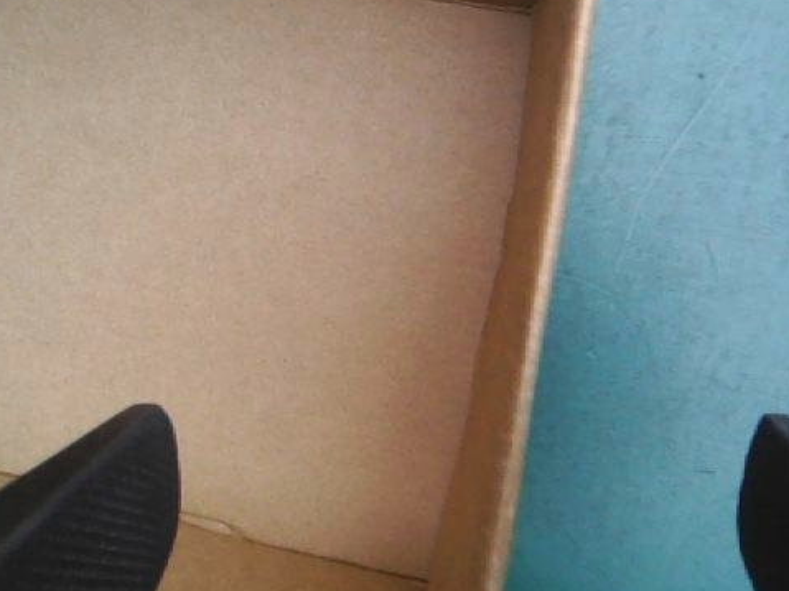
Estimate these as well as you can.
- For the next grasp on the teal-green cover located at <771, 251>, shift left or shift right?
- Right.
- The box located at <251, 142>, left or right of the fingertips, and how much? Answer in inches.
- Left: 2.6 in.
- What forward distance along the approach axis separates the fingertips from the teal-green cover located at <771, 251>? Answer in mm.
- 130 mm.
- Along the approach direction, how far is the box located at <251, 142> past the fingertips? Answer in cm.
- 15.3 cm.
